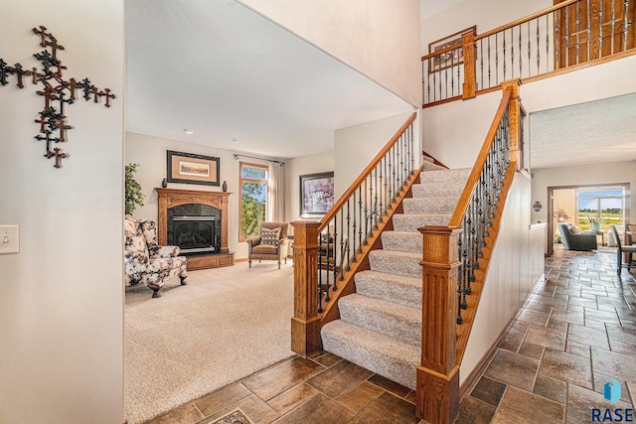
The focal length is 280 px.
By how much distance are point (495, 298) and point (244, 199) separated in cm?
599

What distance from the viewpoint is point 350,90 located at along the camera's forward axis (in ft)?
10.8

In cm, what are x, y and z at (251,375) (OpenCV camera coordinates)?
(-47, 118, 204)

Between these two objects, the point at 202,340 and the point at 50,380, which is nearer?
the point at 50,380

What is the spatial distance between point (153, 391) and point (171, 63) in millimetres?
2808

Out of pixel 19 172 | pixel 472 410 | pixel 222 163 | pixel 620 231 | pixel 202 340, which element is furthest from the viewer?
pixel 620 231

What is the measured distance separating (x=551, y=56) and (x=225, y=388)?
6.27 meters

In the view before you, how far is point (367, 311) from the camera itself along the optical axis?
239cm

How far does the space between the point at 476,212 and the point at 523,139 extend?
2.21m

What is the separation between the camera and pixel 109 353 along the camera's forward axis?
52.0 inches

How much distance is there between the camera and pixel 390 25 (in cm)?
321

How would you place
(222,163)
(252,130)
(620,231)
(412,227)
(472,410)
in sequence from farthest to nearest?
(620,231), (222,163), (252,130), (412,227), (472,410)

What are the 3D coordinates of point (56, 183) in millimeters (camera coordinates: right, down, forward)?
(-1103, -121, 1199)

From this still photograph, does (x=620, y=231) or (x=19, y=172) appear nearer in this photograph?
(x=19, y=172)

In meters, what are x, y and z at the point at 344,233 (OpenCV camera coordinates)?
(0.47, 0.39, 5.07)

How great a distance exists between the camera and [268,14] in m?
2.03

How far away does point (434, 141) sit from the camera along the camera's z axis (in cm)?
471

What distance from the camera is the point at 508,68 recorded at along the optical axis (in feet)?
15.7

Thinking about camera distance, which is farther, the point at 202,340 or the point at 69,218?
the point at 202,340

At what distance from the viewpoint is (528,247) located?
385 cm

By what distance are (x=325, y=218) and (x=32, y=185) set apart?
1826 mm

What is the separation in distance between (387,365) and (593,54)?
5390mm

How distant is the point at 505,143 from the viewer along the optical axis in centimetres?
311
